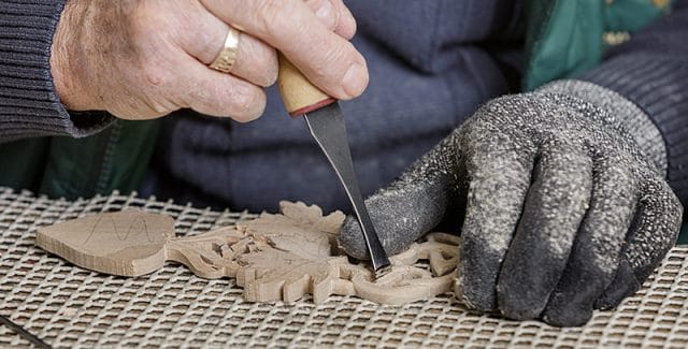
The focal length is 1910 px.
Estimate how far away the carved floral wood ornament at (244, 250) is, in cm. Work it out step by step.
Edge pixels: (34, 242), (457, 258)
Physical span ~ 18.4 cm
Apparent span = sqrt((457 - 34)**2 + (258 - 242)**2) = 423 px
Distance from the camera = focal length * physical span / apparent span = 1910 * 18.4 / 423 = 83.1 cm
